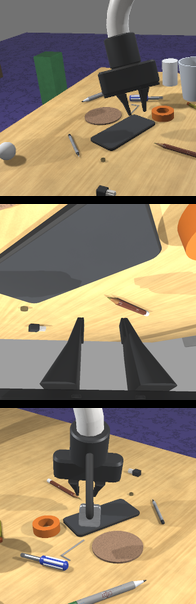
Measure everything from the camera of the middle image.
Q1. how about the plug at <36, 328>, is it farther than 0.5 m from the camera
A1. nope

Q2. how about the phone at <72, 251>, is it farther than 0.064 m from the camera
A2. yep

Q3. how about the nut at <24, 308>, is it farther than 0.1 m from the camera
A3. yep

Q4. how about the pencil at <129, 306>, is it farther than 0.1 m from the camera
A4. yep

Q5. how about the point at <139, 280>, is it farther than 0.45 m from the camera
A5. nope

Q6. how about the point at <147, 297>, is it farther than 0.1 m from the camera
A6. yep

